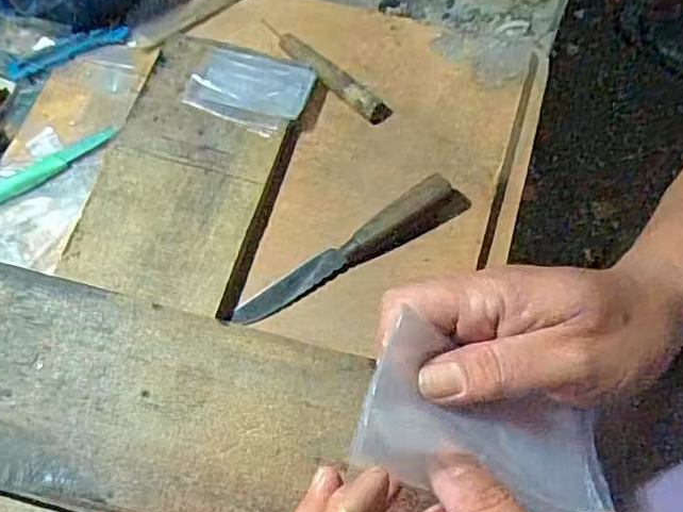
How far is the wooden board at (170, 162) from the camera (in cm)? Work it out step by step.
Edges: (234, 49), (142, 300)
Physical size across the line of sight: about 27.1 cm
Size in pixels = sqrt((234 - 142)^2 + (300 - 49)^2) = 267 px
Focal length: about 590 px
Depth = focal length * physical size / size in pixels = 590 * 27.1 / 267 = 59.9 cm
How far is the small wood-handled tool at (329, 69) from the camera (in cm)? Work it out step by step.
Edges: (268, 27), (386, 119)
Physical size across the line of sight: about 16.2 cm
Size in pixels = sqrt((386 - 268)^2 + (119 - 27)^2) = 150 px
Depth = focal length * physical size / size in pixels = 590 * 16.2 / 150 = 63.7 cm
